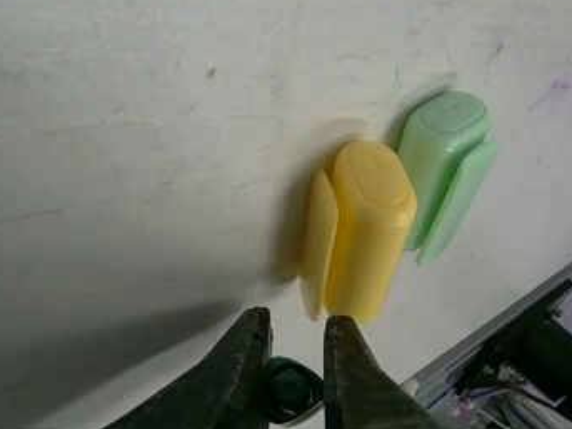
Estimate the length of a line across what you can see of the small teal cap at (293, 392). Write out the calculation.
Real span ≈ 1.3 cm
Edges: (293, 361), (293, 424)
Span in the image = 424 - 361 = 63 px
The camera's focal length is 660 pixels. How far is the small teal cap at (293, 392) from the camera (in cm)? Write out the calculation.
Distance = focal length × real span / span in the image = 660 × 1.3 / 63 = 13.6 cm
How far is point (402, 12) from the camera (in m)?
0.121
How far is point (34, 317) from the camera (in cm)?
10.2
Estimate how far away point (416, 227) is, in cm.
16.3
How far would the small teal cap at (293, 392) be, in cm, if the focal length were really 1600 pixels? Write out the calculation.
Distance = focal length × real span / span in the image = 1600 × 1.3 / 63 = 33.0 cm
